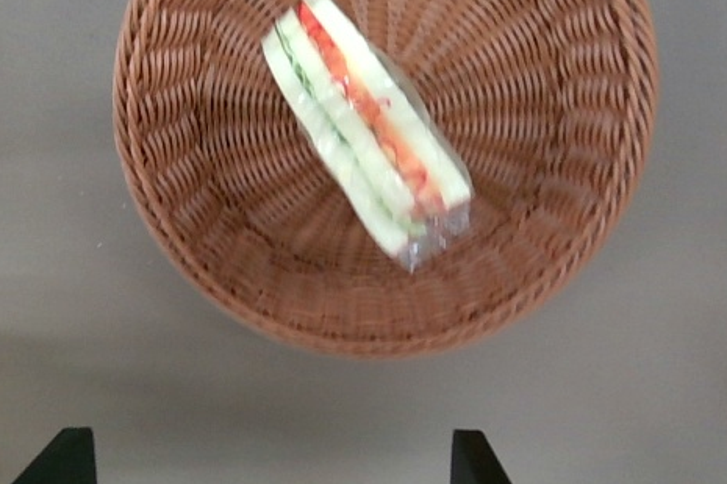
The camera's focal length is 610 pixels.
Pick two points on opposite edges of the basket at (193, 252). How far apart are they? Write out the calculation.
True span ≈ 29.0 cm
Edge pixels: (114, 109), (654, 109)
Span in pixels = 654 - 114 = 540 px
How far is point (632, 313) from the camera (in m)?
0.43
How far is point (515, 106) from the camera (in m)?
0.36
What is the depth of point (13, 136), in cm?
39.4
